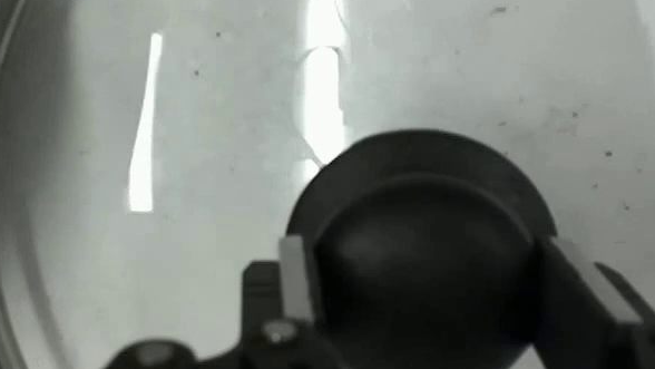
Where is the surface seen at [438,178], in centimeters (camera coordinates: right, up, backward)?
(2.3, 0.1, -17.2)

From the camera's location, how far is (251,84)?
23.4 centimetres

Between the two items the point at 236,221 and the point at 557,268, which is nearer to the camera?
the point at 557,268

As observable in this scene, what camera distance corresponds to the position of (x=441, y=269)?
165 millimetres

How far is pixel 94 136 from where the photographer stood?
0.790ft

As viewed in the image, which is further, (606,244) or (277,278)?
(606,244)

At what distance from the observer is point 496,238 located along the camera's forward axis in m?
0.165

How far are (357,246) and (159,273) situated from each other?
0.100 metres

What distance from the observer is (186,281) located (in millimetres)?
248

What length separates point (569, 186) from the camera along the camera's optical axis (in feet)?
0.764

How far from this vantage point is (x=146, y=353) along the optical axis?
115 mm

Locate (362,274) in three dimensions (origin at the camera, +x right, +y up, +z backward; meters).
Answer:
(0.007, -0.018, -0.167)

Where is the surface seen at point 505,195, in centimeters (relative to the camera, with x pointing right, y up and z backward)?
(3.7, -0.2, -17.4)

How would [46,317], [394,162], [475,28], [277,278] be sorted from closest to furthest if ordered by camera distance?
[277,278] → [394,162] → [475,28] → [46,317]

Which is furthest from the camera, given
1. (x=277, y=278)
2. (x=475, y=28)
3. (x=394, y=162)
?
(x=475, y=28)

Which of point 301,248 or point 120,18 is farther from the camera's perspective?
point 120,18

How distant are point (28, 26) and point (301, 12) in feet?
0.262

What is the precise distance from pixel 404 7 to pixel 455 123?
0.115ft

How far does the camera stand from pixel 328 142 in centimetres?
23.5

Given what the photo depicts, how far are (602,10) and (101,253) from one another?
159 mm

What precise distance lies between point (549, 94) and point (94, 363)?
16.0 centimetres

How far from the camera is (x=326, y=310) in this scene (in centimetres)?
17.0

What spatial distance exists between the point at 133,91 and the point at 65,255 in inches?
2.22
